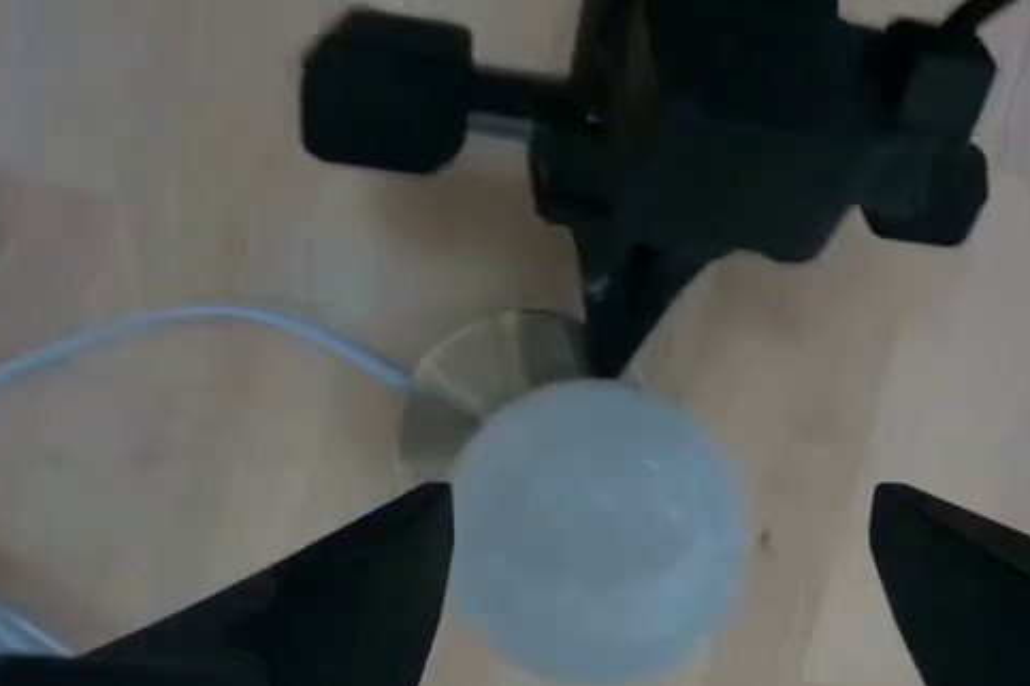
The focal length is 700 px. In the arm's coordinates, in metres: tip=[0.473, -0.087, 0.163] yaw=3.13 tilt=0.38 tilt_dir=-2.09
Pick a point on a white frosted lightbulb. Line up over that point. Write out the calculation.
White frosted lightbulb: at (591, 531)
Spot straight below the gripper: (629, 481)
Offset right in the image ≈ -0.007 m
Offset up in the image ≈ -0.010 m
Image right, in the arm's axes = (cos(yaw), sin(yaw)) = (cos(3.13), sin(3.13)) = (-1.000, 0.012)
Image up, in the arm's axes = (-sin(yaw), cos(yaw)) = (-0.012, -1.000)
Move = offset right × image right + offset up × image up = -0.007 × (-1.000, 0.012) + (-0.010) × (-0.012, -1.000) = (0.007, 0.010) m
Goal = tip + move = (0.473, -0.087) + (0.007, 0.010) = (0.480, -0.077) m
Length of the move = √(0.007² + 0.010²) = 0.012 m
Lined up already (within 0.02 m)? 0.012 < 0.02, so yes
